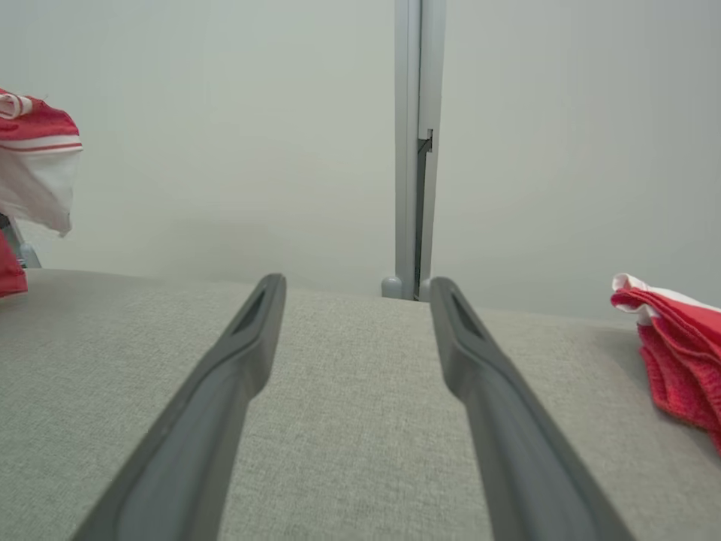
is the camera less than 20 centimeters away from the spot at (695, 40)
Write 1 for yes and 0 for no. 0
What's the z-distance of the spot at (133, 327) from the camera, in cm? A rough figure will do. 34 centimeters
please estimate depth for the spot at (642, 492)
Report lengths in cm. A rough figure will do. 18 centimeters
The spot at (616, 99) — depth, in cm? A rough figure will do. 46 centimeters
I'm trying to figure out how much farther back the spot at (568, 177) is than the spot at (716, 368). Any idea, in cm? A rough figure will do. 32 centimeters
The spot at (101, 255) from the spot at (695, 40), distance, in cm? A rough figure will do. 113 centimeters
